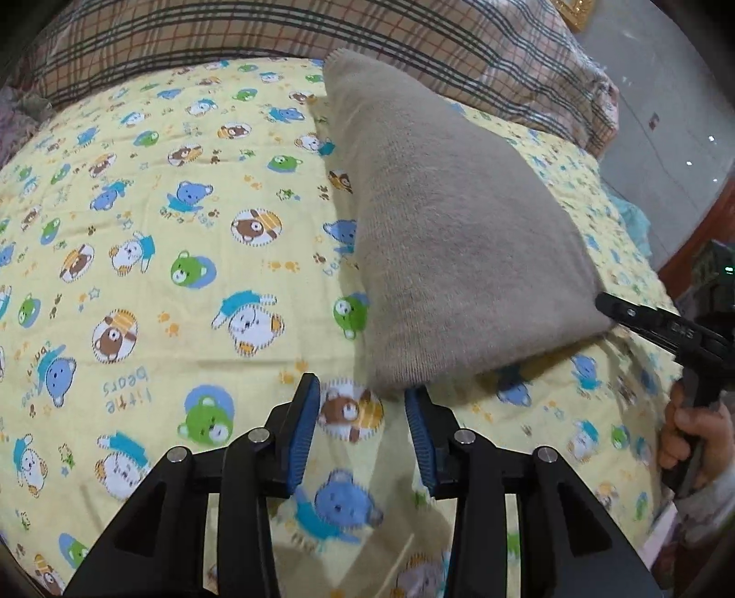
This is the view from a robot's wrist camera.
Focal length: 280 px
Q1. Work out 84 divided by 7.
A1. It is 12.

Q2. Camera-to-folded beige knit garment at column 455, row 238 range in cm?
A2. About 11.6 centimeters

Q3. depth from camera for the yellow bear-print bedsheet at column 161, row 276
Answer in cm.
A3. About 11.5 centimeters

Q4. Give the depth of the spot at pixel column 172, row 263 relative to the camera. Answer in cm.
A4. About 12.1 centimeters

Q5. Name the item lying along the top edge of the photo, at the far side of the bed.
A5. It is a piece of plaid fabric in tan, black and red.

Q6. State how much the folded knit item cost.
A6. I can't tell its price from the photo.

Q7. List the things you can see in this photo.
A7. There is a folded greyish-beige knit item, a yellow sheet with cartoon animals, a plaid fabric, black gripper jaws, and a hand holding a black device at the right.

